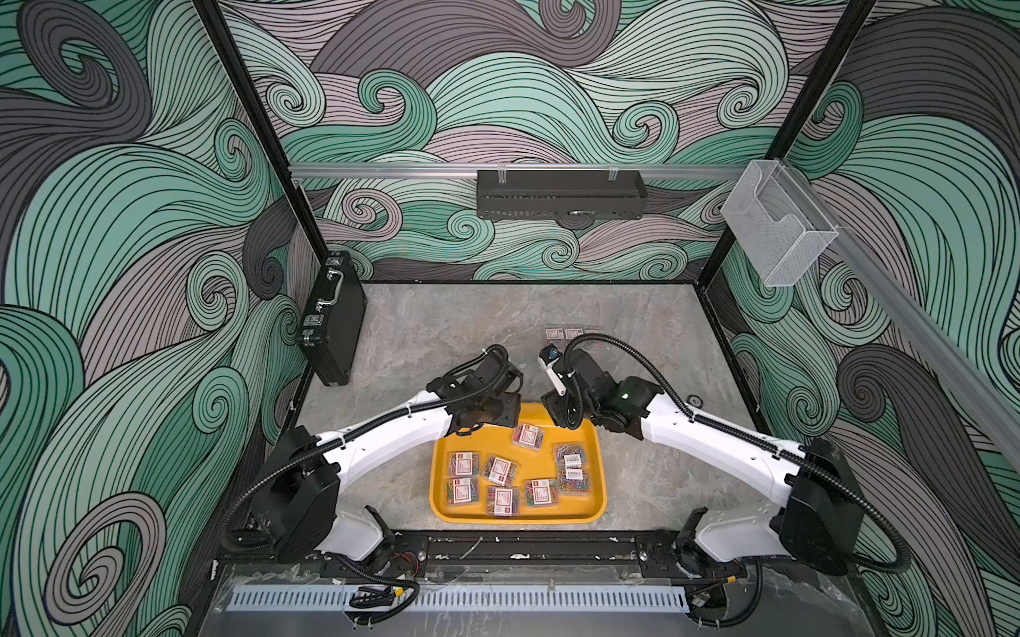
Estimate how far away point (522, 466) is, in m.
0.856
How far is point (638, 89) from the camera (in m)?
0.846
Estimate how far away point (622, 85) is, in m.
0.831
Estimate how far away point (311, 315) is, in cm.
86.5
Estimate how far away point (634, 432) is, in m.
0.562
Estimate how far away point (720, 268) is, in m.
1.187
